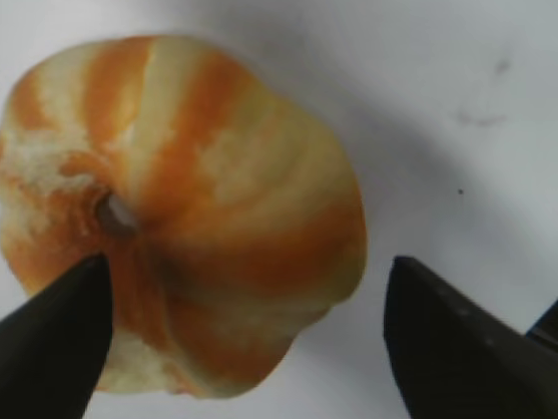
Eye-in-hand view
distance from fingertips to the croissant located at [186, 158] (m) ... 0.040
